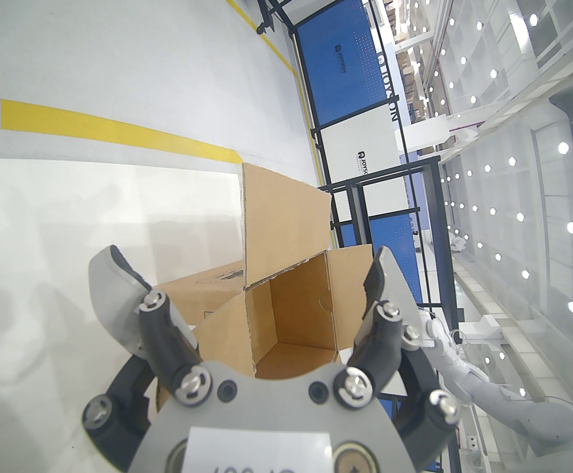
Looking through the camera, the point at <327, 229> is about 436 millimeters away.
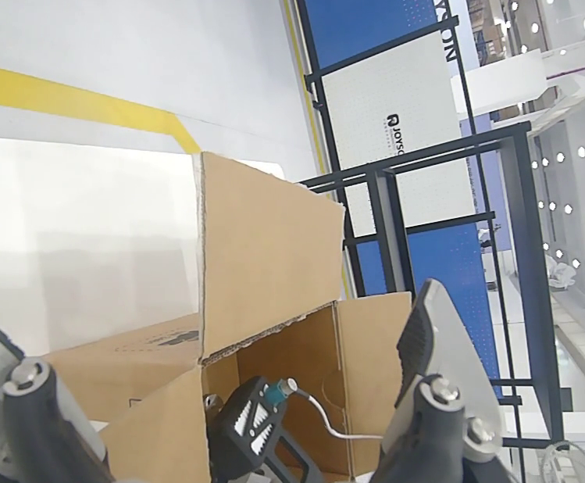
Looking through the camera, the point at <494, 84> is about 4182 millimeters away.
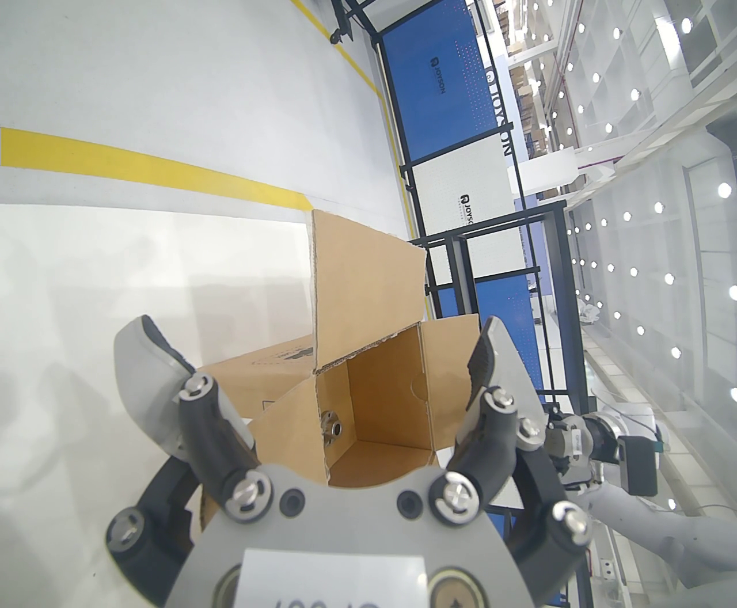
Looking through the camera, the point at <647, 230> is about 3480 millimeters away.
